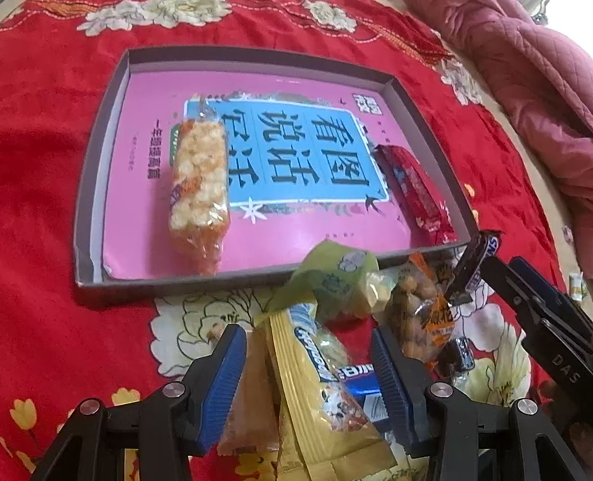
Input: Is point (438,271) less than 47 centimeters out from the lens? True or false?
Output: true
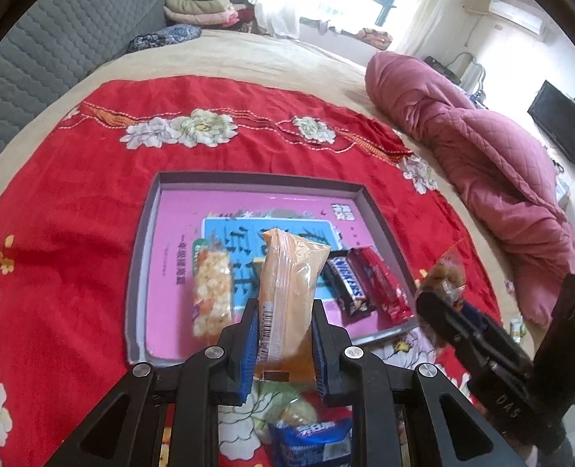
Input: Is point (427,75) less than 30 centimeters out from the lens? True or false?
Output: false
